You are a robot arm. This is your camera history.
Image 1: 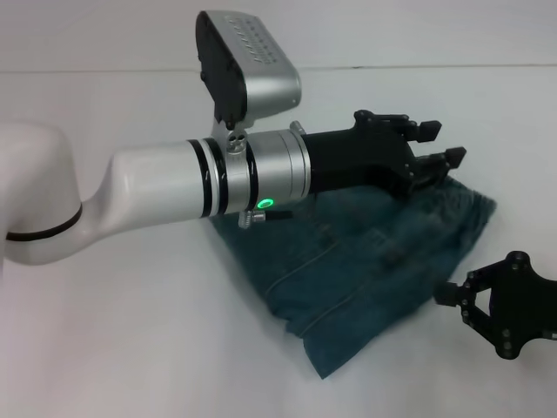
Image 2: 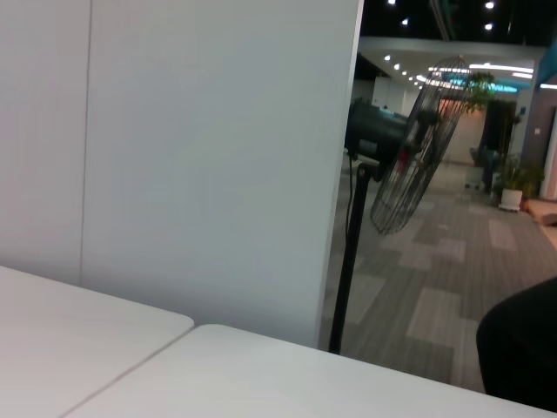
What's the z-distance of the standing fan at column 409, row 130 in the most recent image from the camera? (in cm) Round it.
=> roughly 139 cm
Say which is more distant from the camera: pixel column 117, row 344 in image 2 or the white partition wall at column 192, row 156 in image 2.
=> the white partition wall at column 192, row 156 in image 2
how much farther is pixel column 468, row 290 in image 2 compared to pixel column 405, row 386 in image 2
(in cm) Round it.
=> roughly 286 cm
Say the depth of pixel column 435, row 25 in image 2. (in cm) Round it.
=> roughly 667 cm
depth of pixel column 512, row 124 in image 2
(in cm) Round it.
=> roughly 658 cm
